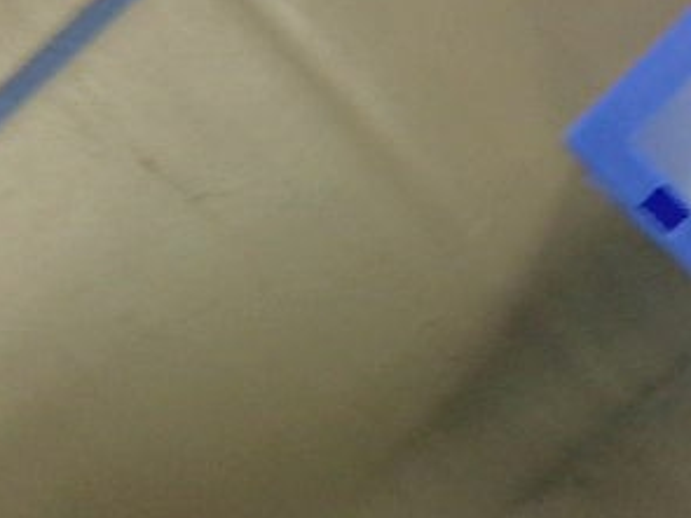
The distance from the camera to point (324, 502) is 16 inches.
The distance from the camera to point (350, 315) is 16 inches.
The distance from the camera to point (427, 343) is 16 inches.
The distance from the camera to point (17, 312) is 17 inches.
The distance from the camera to point (680, 486) is 16 inches.
The distance from the camera to point (291, 460) is 16 inches.
Point (228, 479) is at a depth of 17 inches.
